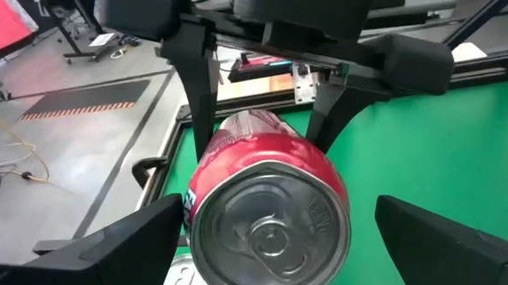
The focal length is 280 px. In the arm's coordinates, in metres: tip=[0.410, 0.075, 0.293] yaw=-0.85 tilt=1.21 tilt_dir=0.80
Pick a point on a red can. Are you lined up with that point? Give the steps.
Red can: pixel (266, 226)
Where the gripper would land if lowered straight down: (281, 206)
Error right in the picture ≈ -0.005 m
Error up in the picture ≈ -0.013 m
Picture right, in the arm's axes = (cos(yaw), sin(yaw)) = (cos(-0.85), sin(-0.85)) = (0.660, -0.751)
Picture up, in the arm's axes = (-sin(yaw), cos(yaw)) = (0.751, 0.660)
Move = error right × picture right + error up × picture up = -0.005 × (0.660, -0.751) + (-0.013) × (0.751, 0.660) = (-0.013, -0.005) m
Target = tip + move = (0.410, 0.075) + (-0.013, -0.005) = (0.397, 0.070) m
Distance to move = √((-0.013)² + (-0.005)²) = 0.014 m
Lined up (within 0.02 m)? 0.014 < 0.02, so yes
